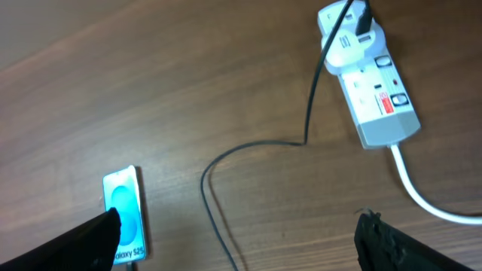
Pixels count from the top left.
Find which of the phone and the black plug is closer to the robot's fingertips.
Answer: The black plug
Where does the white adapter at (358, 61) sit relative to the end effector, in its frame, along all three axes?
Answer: Right: 14.6 centimetres; up: 3.0 centimetres; forward: 23.8 centimetres
